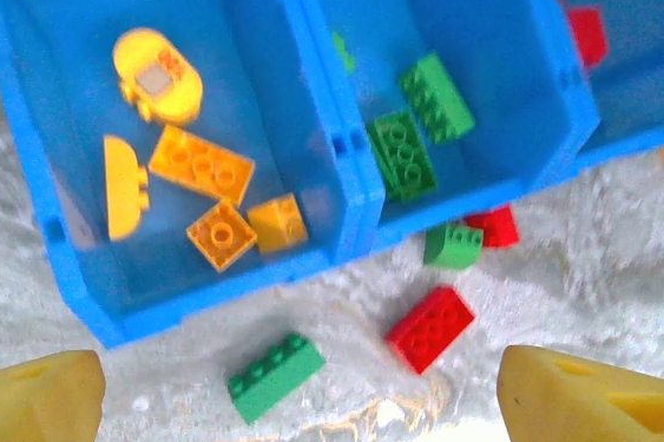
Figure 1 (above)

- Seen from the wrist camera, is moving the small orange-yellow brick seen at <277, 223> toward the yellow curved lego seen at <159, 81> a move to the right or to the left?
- Left.
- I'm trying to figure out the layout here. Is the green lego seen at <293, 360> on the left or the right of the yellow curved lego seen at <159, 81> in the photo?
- Right.
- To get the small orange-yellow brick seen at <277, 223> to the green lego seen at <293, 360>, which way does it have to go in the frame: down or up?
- Down.
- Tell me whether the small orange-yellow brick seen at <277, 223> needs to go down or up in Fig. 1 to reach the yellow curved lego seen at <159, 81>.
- Up.
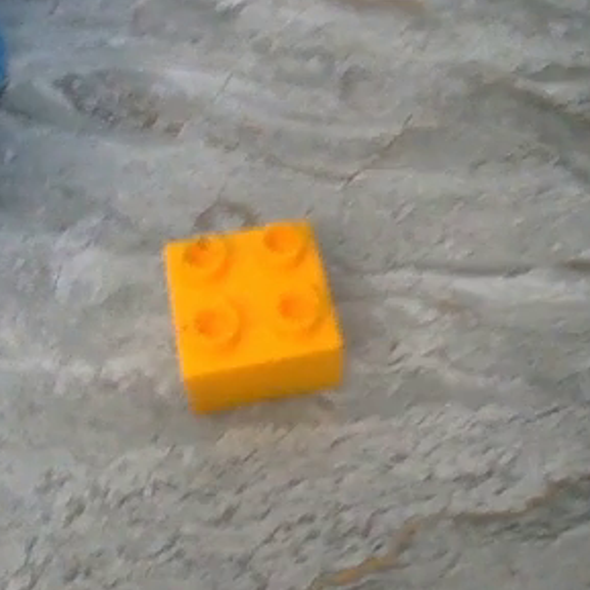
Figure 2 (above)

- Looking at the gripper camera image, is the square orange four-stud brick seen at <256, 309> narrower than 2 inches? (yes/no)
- Yes.
